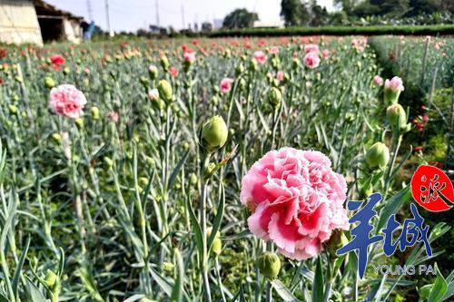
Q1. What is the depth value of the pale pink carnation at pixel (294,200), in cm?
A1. Depth: 38.6 centimeters.

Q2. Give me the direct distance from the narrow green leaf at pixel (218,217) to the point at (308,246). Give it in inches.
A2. It's about 2.7 inches.

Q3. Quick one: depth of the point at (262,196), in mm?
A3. Maybe 396 millimeters.

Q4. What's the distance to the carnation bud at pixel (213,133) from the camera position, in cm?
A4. Close to 43.3 centimeters.

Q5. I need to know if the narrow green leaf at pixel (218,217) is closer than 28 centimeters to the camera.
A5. No

